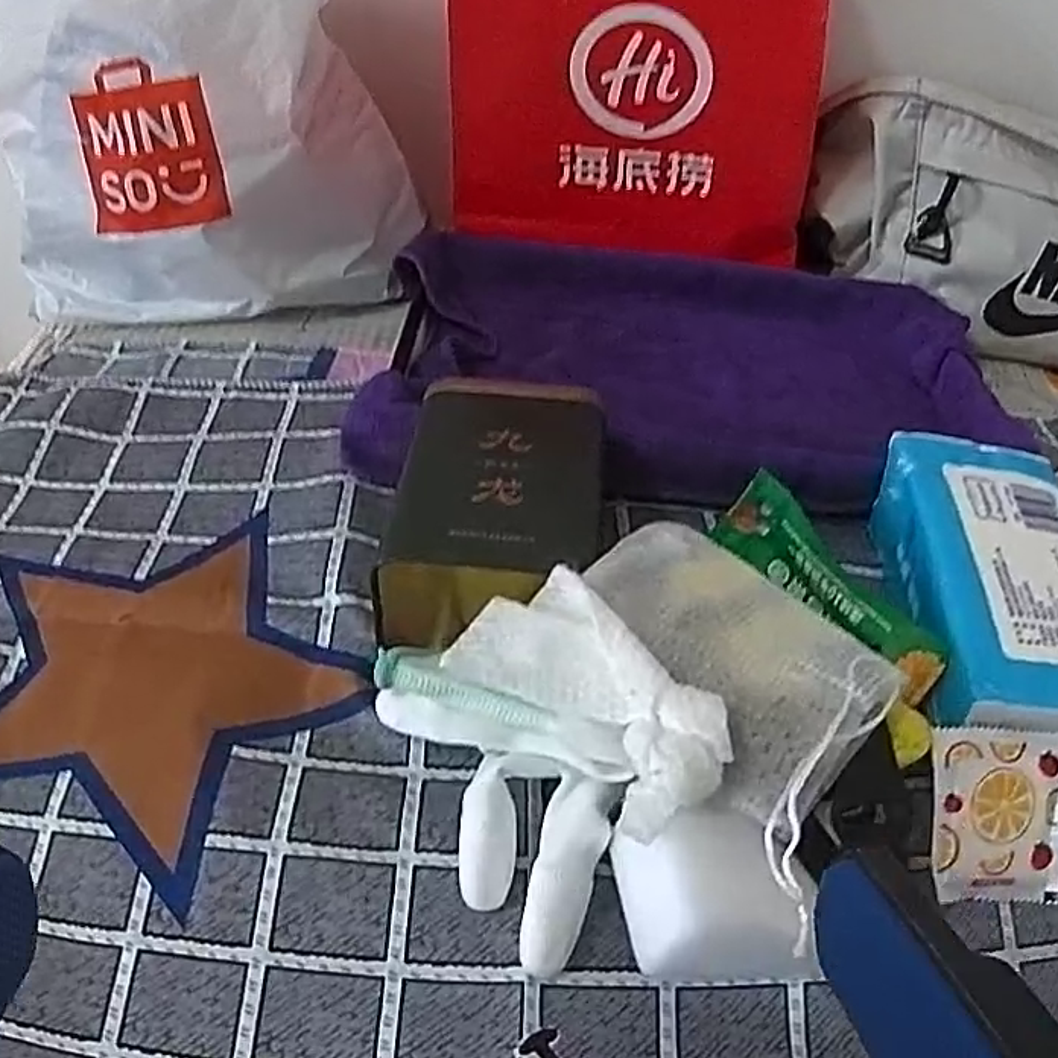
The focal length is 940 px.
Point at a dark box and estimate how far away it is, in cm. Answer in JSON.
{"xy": [497, 506], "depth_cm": 33.5}
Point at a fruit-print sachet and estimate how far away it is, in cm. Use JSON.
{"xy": [999, 810], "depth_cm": 27.3}
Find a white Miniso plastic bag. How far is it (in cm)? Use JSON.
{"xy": [171, 111], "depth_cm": 43.3}
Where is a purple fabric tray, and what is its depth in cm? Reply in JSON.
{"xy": [687, 354], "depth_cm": 52.3}
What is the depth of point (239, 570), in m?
0.400
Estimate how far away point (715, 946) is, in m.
0.232
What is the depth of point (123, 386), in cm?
50.0
